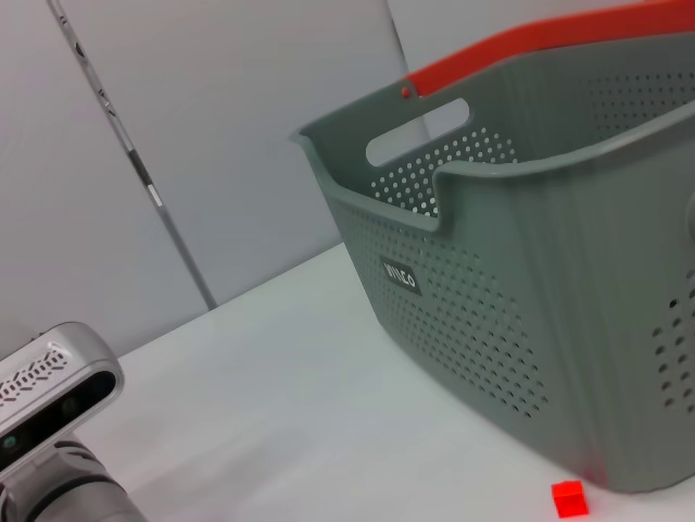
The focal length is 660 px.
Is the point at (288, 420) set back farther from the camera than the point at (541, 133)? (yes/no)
No.
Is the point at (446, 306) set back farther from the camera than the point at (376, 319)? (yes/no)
No.
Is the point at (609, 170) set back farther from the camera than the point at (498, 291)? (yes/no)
No.
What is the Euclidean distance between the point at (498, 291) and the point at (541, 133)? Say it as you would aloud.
Fourteen inches.
